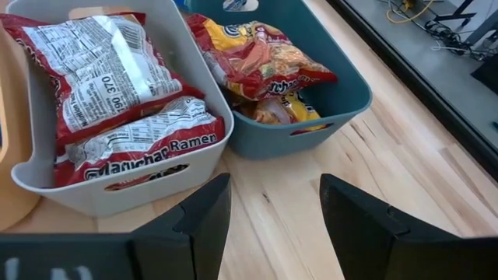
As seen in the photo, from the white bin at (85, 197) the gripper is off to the right.
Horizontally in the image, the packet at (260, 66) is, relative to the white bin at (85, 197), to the right.
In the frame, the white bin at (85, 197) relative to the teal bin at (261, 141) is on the left.
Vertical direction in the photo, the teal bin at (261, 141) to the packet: up.
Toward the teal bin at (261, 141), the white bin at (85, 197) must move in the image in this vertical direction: up.
